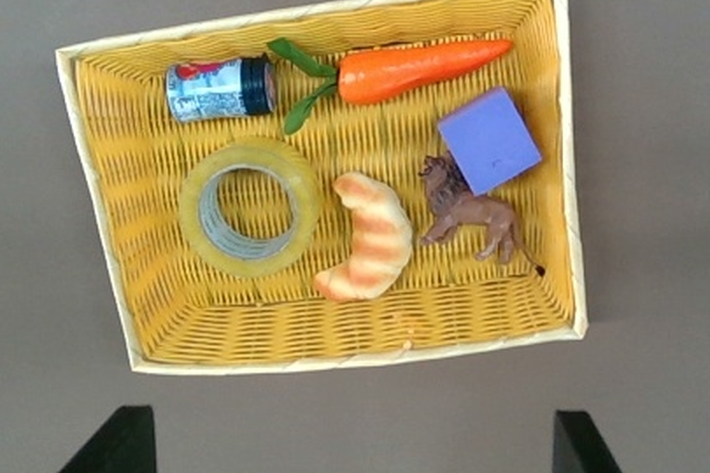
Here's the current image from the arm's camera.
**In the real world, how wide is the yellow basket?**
38.6 cm

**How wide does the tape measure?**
11.9 cm

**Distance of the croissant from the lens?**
56.8 cm

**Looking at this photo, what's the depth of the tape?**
57.5 cm

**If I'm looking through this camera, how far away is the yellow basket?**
62.1 cm

